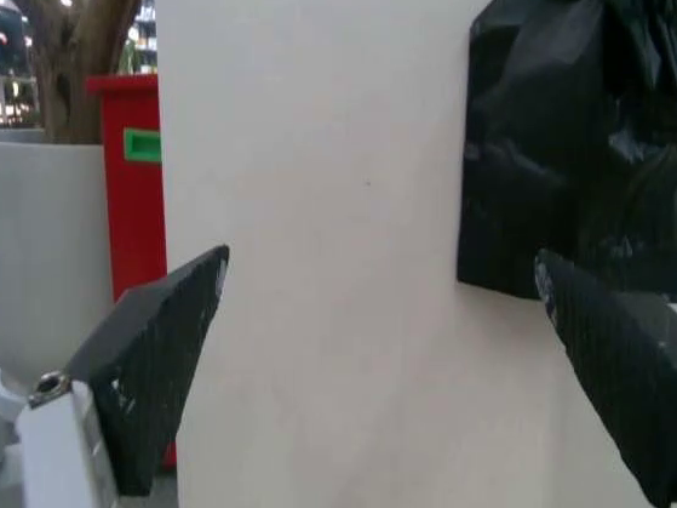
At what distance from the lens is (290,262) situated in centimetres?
53.9

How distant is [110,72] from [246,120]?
0.532 meters

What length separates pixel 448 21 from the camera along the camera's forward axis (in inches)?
18.73

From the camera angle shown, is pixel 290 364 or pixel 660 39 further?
pixel 290 364

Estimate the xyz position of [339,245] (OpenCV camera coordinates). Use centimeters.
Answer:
(0.2, -0.8, 53.2)

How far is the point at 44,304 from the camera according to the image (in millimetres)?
756

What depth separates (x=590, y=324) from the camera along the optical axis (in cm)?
9.5

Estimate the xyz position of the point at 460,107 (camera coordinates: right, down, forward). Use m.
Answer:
(0.155, -0.139, 0.494)

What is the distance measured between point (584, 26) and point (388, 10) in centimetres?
21.7

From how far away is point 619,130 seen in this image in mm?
430

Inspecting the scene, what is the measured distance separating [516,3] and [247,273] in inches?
16.40

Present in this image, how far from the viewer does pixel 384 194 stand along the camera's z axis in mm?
518

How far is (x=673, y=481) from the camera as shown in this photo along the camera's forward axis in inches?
2.95

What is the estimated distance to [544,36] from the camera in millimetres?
429

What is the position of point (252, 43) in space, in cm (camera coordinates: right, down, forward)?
(-10.7, -19.7, 49.4)

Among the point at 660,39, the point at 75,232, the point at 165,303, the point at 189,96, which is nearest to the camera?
the point at 165,303

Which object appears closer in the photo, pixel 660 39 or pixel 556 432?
pixel 660 39

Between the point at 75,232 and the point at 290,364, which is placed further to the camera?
the point at 75,232

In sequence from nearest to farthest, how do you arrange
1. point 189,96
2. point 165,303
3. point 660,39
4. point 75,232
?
point 165,303, point 660,39, point 189,96, point 75,232

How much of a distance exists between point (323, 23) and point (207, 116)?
17.4cm

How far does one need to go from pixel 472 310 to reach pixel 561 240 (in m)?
0.134

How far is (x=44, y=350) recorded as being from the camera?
777 millimetres

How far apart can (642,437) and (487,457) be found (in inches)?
21.65
